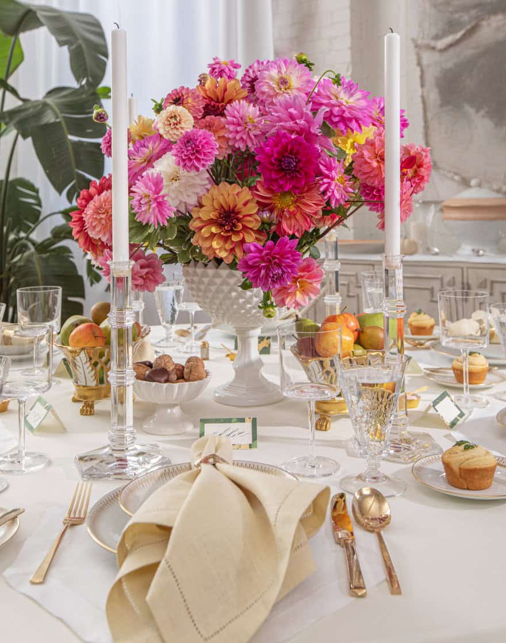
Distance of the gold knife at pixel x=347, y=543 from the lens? around 1.031 m
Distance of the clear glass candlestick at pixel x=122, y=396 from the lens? around 1.249 m
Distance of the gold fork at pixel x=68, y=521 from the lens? around 1.086 m
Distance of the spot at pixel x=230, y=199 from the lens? around 1.326 m
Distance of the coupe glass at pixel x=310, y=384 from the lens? around 1.268 m
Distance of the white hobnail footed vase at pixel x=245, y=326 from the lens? around 1.511 m
